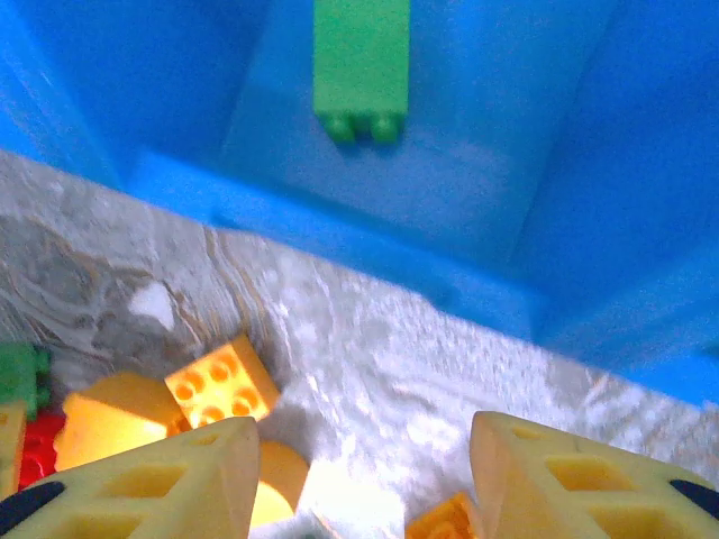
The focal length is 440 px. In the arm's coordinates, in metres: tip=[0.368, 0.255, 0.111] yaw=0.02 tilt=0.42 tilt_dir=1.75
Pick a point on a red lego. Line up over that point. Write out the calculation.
Red lego: pixel (38, 454)
Where the gripper would land: (380, 348)
Gap right in the picture ≈ -0.140 m
Gap up in the picture ≈ -0.040 m
Picture right, in the arm's axes = (cos(yaw), sin(yaw)) = (cos(0.02), sin(0.02)) = (1.000, 0.020)
Picture up, in the arm's axes = (-sin(yaw), cos(yaw)) = (-0.020, 1.000)
Move = gap right × picture right + gap up × picture up = -0.140 × (1.000, 0.020) + (-0.040) × (-0.020, 1.000) = (-0.139, -0.043) m
Target = tip + move = (0.368, 0.255) + (-0.139, -0.043) = (0.229, 0.212) m
Distance to move = √((-0.139)² + (-0.043)²) = 0.145 m
Lined up to begin with (within 0.02 m)? 0.145 ≥ 0.02, so no
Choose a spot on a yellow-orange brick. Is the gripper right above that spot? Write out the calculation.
Yellow-orange brick: pixel (228, 382)
Where the gripper would land: (380, 348)
Gap right in the picture ≈ -0.058 m
Gap up in the picture ≈ -0.010 m
Picture right, in the arm's axes = (cos(yaw), sin(yaw)) = (cos(0.02), sin(0.02)) = (1.000, 0.020)
Picture up, in the arm's axes = (-sin(yaw), cos(yaw)) = (-0.020, 1.000)
Move = gap right × picture right + gap up × picture up = -0.058 × (1.000, 0.020) + (-0.010) × (-0.020, 1.000) = (-0.058, -0.011) m
Target = tip + move = (0.368, 0.255) + (-0.058, -0.011) = (0.310, 0.244) m
Distance to move = √((-0.058)² + (-0.011)²) = 0.059 m
Lined up (within 0.02 m)? 0.059 ≥ 0.02, so no
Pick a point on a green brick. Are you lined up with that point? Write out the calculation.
Green brick: pixel (361, 34)
Where the gripper would land: (380, 348)
Gap right in the picture ≈ -0.003 m
Gap up in the picture ≈ 0.110 m
Picture right, in the arm's axes = (cos(yaw), sin(yaw)) = (cos(0.02), sin(0.02)) = (1.000, 0.020)
Picture up, in the arm's axes = (-sin(yaw), cos(yaw)) = (-0.020, 1.000)
Move = gap right × picture right + gap up × picture up = -0.003 × (1.000, 0.020) + 0.110 × (-0.020, 1.000) = (-0.005, 0.110) m
Target = tip + move = (0.368, 0.255) + (-0.005, 0.110) = (0.363, 0.365) m
Distance to move = √((-0.005)² + 0.110²) = 0.110 m
Lined up (within 0.02 m)? 0.110 ≥ 0.02, so no
